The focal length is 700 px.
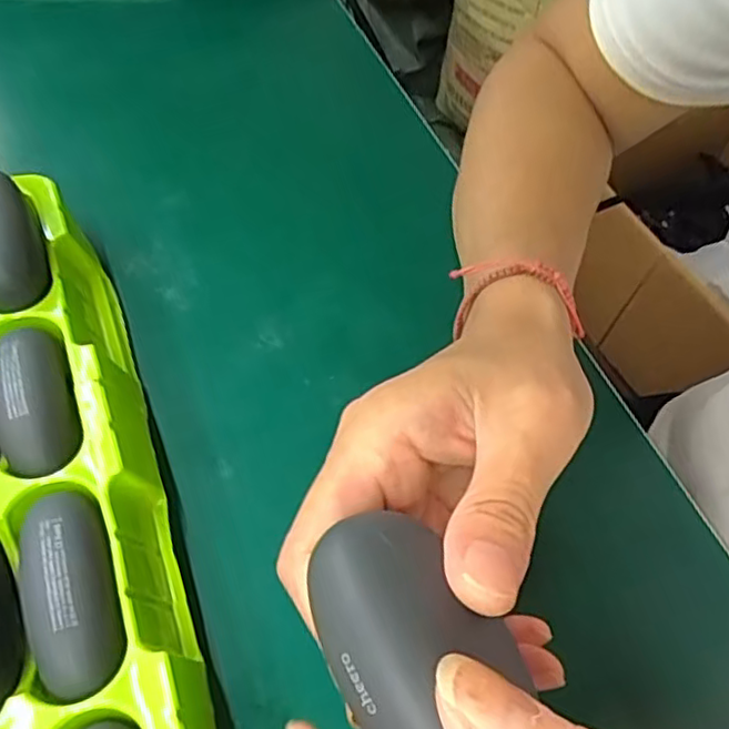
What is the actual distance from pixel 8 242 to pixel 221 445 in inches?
4.29

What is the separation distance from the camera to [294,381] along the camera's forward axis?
0.960 feet

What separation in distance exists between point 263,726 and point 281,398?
12.7 centimetres

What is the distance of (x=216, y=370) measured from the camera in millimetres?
292

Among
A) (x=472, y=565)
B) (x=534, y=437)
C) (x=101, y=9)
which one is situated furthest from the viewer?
(x=101, y=9)

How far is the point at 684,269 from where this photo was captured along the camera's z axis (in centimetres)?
79.0

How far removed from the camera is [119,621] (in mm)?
194

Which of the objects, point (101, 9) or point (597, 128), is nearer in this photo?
point (597, 128)

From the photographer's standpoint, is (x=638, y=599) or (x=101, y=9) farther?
(x=101, y=9)

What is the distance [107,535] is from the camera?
0.697 feet

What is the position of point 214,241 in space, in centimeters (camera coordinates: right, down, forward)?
(-7.2, -5.7, 35.0)

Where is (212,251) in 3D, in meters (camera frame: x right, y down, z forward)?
(-0.072, -0.051, 0.343)

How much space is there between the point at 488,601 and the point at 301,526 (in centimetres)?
5.2

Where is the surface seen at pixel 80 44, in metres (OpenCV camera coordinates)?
(-0.174, -0.193, 0.466)

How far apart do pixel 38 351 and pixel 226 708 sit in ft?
0.469

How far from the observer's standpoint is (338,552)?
0.506ft

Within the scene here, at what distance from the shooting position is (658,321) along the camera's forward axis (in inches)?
31.13

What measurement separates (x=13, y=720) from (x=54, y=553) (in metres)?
0.045

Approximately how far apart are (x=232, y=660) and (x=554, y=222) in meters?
0.201

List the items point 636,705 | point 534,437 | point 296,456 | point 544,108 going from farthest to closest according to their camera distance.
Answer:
point 544,108, point 296,456, point 636,705, point 534,437

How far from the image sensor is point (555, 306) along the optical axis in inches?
9.31

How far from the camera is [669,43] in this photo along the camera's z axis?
0.293 m

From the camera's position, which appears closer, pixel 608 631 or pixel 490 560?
pixel 490 560
